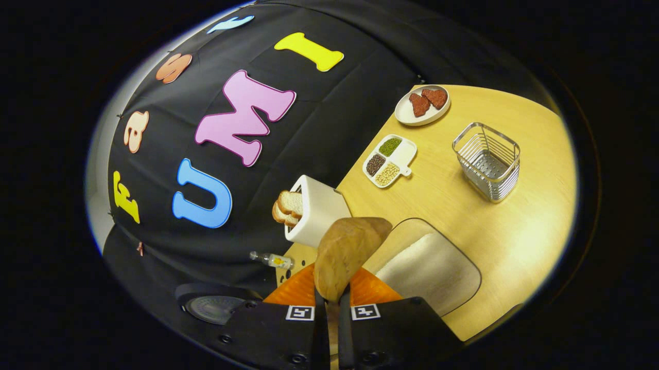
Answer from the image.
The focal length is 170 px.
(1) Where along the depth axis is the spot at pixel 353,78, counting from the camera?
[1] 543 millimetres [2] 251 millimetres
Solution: [1]
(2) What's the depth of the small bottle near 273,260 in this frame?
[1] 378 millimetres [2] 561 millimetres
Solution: [2]
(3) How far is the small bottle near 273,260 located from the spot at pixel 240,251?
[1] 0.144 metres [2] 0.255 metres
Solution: [2]
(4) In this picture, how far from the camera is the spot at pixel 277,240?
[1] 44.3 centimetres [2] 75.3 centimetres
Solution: [2]
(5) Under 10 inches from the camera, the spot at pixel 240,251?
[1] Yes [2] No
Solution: [2]
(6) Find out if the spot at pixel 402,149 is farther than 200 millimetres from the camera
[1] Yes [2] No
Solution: [1]
